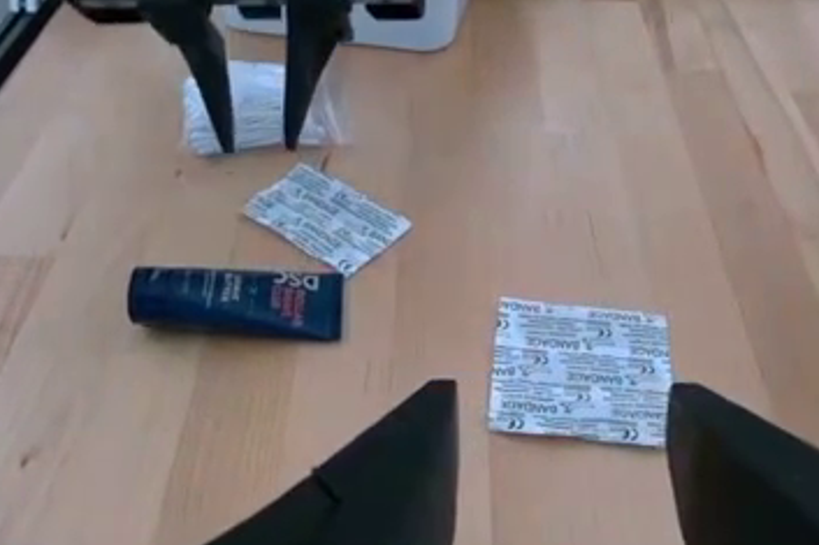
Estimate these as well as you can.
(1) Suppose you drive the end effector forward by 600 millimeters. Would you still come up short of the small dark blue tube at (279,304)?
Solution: nope
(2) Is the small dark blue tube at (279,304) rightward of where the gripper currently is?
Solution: nope
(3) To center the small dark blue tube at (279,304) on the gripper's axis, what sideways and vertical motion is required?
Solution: left: 123 millimeters, then down: 86 millimeters
